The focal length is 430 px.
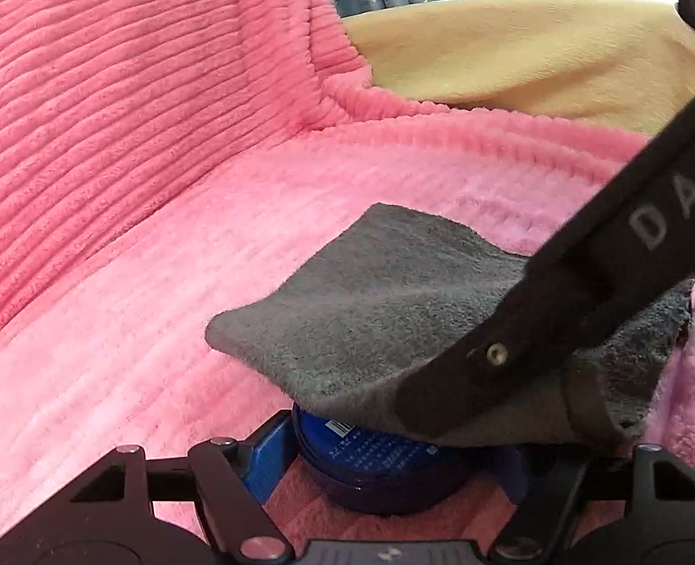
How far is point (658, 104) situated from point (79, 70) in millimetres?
558

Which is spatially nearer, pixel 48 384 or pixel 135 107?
pixel 48 384

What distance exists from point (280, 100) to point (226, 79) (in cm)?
7.4

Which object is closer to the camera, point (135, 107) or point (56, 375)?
point (56, 375)

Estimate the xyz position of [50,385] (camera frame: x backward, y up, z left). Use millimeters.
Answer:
(-215, -57, 185)

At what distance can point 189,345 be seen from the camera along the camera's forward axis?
216 millimetres

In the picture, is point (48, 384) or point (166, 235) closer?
point (48, 384)

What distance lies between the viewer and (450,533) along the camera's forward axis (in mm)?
110

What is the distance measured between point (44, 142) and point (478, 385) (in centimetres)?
38.4

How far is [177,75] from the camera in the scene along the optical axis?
392mm

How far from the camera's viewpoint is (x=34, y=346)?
257mm

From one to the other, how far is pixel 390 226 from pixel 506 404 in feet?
0.422

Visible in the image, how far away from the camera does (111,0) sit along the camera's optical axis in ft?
1.011

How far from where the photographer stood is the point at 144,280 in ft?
0.960

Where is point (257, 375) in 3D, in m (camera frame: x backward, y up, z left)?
(-0.189, -0.041, 0.041)

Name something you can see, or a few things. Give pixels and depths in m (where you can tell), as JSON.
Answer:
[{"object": "round dark-blue container", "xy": [387, 471], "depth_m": 0.114}, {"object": "pink ribbed blanket", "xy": [159, 288], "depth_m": 0.275}, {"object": "yellow-beige cushion", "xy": [508, 56], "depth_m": 0.400}, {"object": "cloth", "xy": [379, 299]}]

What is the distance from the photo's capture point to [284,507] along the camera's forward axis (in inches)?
5.10

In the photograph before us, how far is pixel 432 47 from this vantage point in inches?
17.64
